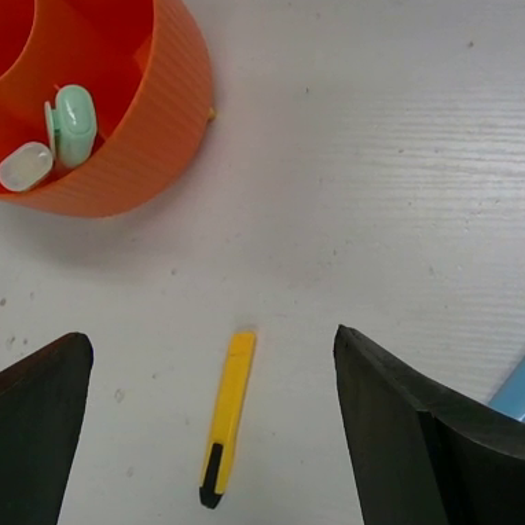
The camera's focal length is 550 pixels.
Can you see if the round orange plastic desk organiser at (43,14) is left of the fingertips? Return JSON.

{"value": true}

how much further does the gripper need to advance to be level with the round orange plastic desk organiser at (43,14)
Answer in mm. Return JSON.

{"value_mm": 149}

